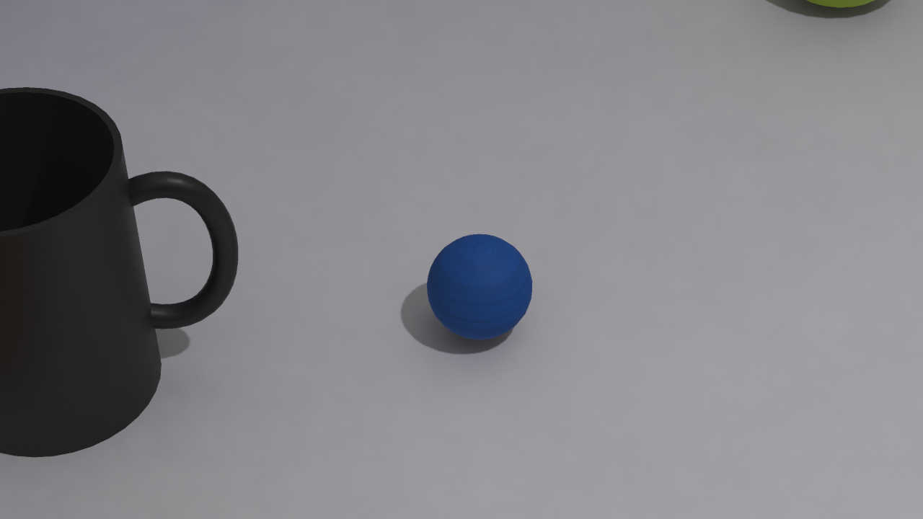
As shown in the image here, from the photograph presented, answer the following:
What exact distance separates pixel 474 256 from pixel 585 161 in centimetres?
12.8

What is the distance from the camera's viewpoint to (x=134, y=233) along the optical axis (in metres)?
0.658

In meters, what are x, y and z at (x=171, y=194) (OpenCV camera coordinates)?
(-0.107, -0.024, 0.651)

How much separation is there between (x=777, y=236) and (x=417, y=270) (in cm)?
15.8

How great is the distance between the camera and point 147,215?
2.571 ft

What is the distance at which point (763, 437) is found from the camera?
0.684 meters

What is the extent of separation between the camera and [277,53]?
87.2 cm

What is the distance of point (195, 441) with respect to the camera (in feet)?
2.247

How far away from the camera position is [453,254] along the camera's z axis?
0.703 meters

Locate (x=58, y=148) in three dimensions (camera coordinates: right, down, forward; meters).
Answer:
(-0.155, -0.043, 0.681)

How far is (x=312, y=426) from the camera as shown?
690 millimetres

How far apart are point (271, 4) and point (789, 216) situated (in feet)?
0.965

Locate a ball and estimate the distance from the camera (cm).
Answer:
[479,287], 69.5 cm

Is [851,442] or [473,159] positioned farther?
[473,159]

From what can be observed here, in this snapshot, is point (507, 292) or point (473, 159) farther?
point (473, 159)

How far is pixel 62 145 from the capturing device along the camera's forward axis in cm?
67.9

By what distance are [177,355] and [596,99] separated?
0.247m

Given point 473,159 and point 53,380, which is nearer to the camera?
point 53,380
